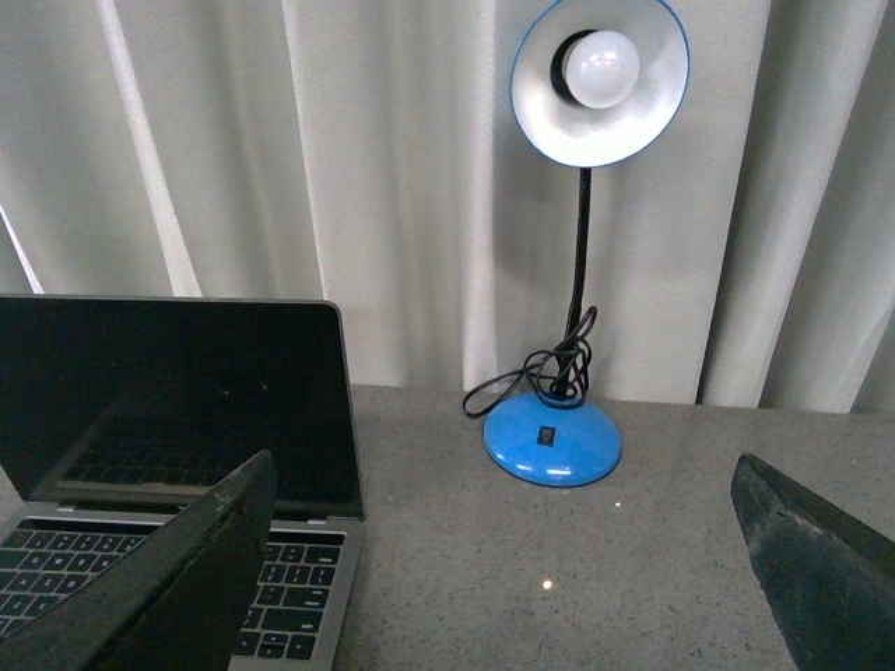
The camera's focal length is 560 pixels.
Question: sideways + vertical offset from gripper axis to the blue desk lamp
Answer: Correction is 9.3 cm right and 4.3 cm up.

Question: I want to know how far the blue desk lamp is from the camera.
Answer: 36.7 cm.

